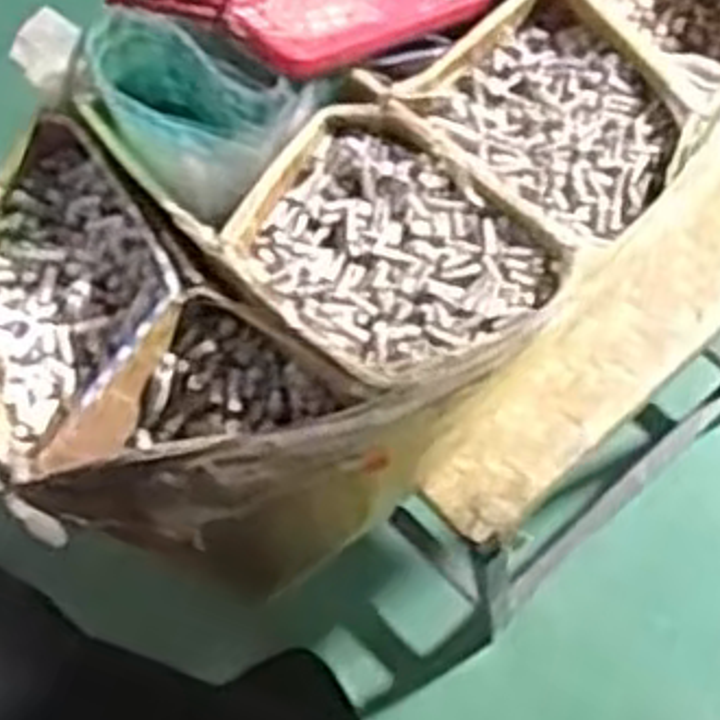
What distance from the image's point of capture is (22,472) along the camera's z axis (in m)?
0.69

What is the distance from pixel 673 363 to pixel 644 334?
0.02 metres

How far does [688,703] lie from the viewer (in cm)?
104.8

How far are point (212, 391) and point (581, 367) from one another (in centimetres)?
21.7

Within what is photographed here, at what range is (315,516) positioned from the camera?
0.69 m

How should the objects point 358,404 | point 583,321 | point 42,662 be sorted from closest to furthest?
point 42,662 → point 358,404 → point 583,321

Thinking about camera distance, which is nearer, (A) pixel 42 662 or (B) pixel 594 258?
(A) pixel 42 662

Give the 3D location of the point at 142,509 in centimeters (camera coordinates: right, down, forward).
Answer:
(-11.0, 7.5, 69.9)

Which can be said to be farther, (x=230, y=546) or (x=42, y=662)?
(x=230, y=546)

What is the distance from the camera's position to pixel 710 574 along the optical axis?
1.08 m

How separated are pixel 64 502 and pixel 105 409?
54mm

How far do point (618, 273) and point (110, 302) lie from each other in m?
0.30

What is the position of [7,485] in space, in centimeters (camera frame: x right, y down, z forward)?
(-17.8, 6.2, 69.4)

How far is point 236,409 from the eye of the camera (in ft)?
2.30

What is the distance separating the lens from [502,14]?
2.429 feet

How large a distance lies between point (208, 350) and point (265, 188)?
0.09 metres

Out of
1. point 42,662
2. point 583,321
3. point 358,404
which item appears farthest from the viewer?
point 583,321

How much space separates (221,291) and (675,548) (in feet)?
1.80

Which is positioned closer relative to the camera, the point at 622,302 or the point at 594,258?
the point at 594,258

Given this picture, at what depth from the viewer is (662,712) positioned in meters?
1.05

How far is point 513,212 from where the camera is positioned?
2.274 ft

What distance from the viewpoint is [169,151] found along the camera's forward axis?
70.1 centimetres

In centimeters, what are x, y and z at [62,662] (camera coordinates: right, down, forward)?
(-12.5, 12.6, 58.2)
